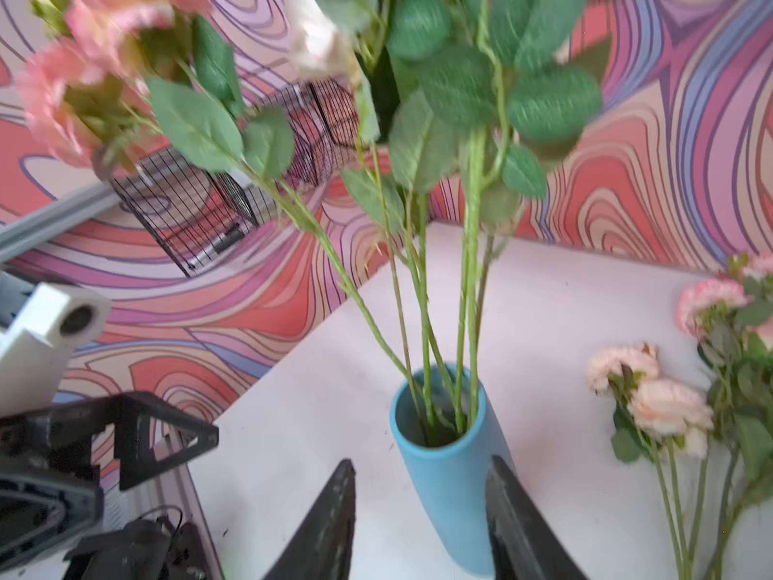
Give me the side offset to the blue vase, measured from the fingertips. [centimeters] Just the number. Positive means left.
-1.8
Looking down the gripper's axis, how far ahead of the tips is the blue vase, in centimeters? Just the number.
8.0
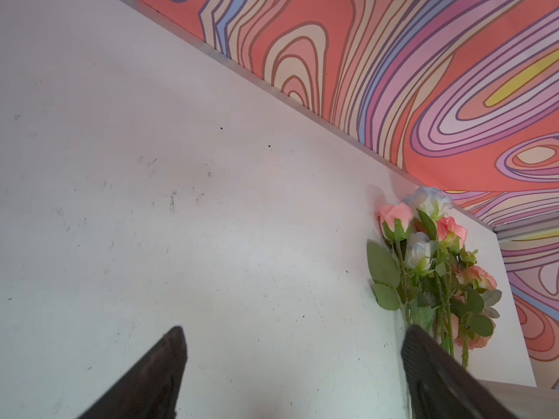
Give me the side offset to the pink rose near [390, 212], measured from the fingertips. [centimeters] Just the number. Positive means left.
-15.6
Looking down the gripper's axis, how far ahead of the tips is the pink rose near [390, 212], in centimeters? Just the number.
30.3
